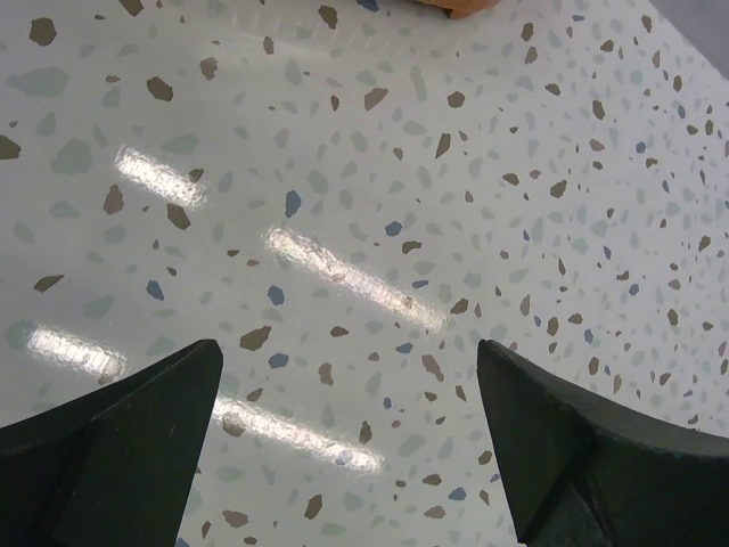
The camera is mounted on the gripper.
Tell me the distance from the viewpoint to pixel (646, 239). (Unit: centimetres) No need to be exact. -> The depth is 49 centimetres.
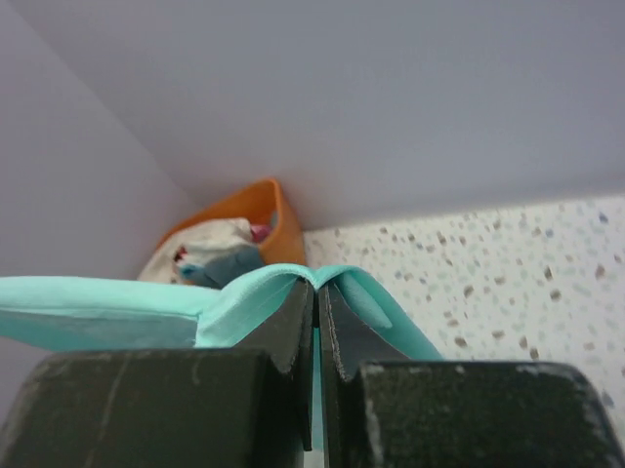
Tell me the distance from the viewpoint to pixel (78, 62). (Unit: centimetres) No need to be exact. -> The depth is 84 centimetres.
